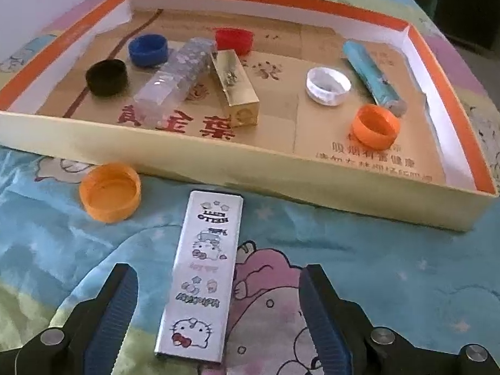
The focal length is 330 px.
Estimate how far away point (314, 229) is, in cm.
15.2
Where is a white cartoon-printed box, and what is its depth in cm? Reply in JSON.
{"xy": [192, 331], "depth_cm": 11.4}
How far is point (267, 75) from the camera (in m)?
0.229
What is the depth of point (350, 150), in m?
0.188
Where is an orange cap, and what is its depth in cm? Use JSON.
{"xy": [111, 190], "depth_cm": 16.0}
